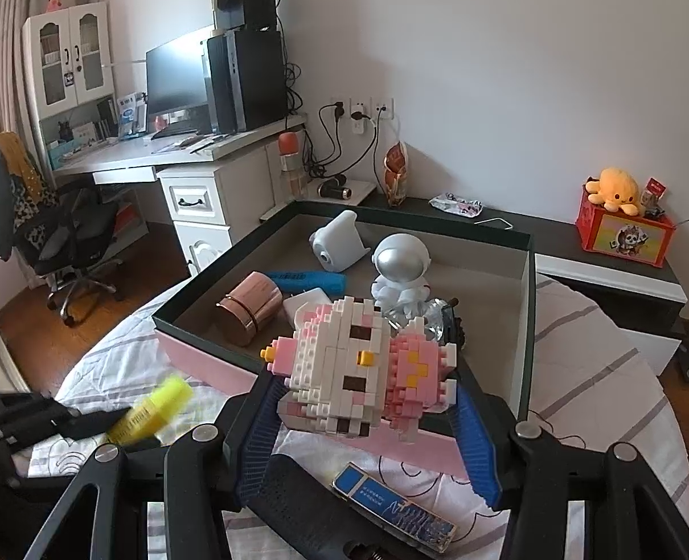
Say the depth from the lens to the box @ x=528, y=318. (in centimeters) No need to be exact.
around 23 centimeters
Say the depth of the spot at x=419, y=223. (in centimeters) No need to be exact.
around 36 centimeters
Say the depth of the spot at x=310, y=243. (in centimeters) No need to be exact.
around 41 centimeters
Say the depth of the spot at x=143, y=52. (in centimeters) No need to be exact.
around 142 centimeters
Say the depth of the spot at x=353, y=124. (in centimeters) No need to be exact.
around 122 centimeters
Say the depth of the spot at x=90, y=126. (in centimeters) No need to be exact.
around 167 centimeters
